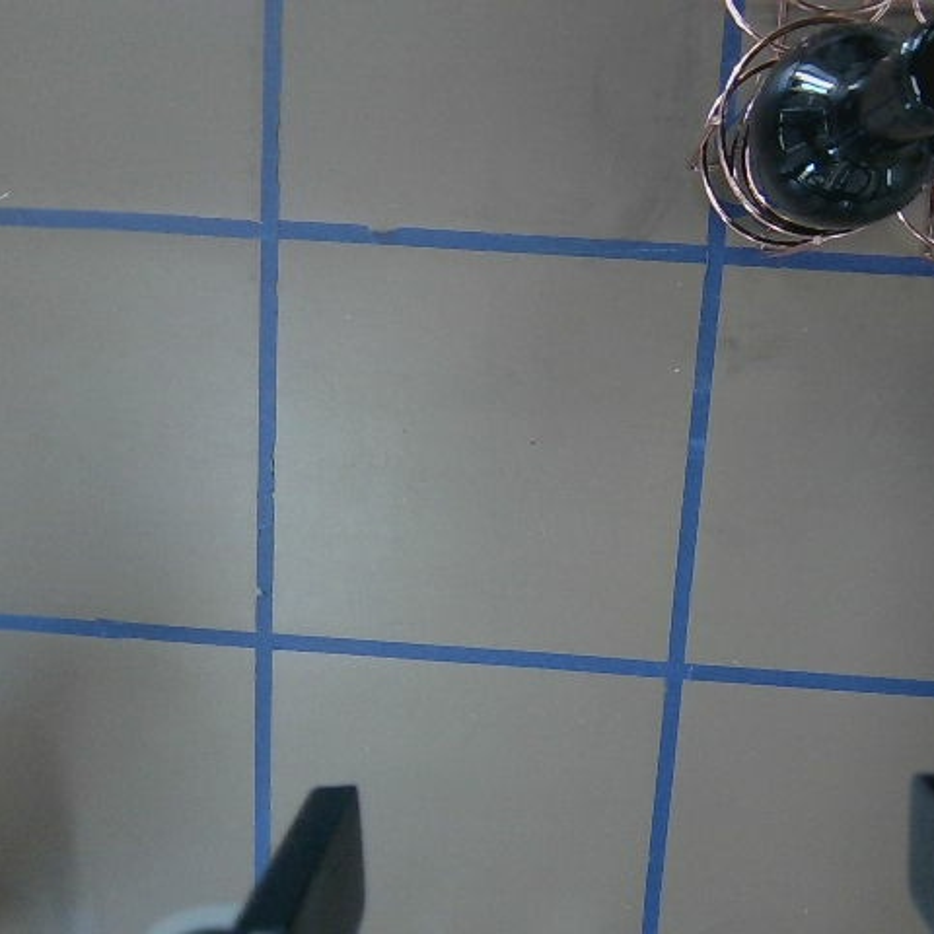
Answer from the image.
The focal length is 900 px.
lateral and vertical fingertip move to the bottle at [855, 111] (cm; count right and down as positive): [+7.8, -15.8]
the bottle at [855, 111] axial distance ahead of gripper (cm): 13.4
